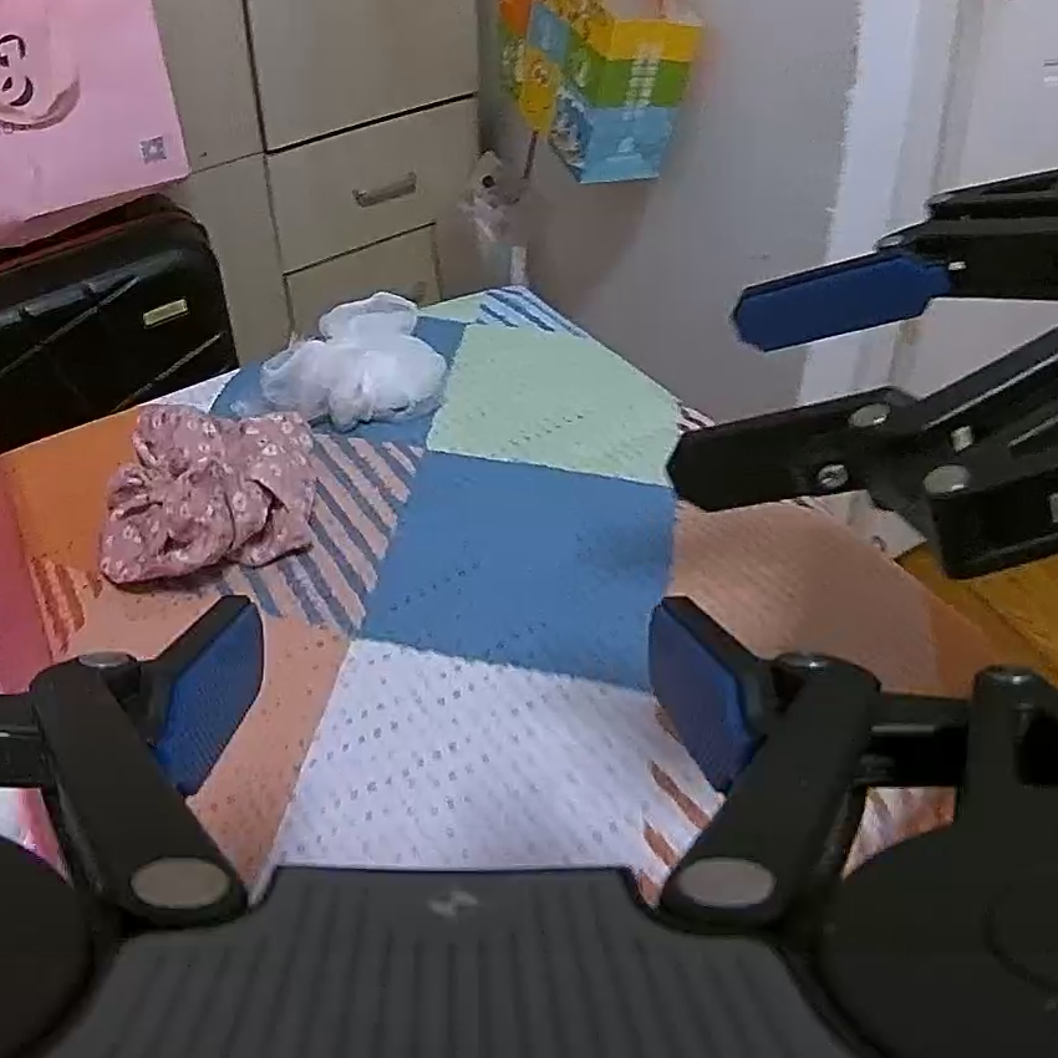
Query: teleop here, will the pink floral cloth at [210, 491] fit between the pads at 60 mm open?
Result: no
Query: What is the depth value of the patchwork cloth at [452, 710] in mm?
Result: 337
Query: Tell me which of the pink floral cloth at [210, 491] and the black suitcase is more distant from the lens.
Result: black suitcase
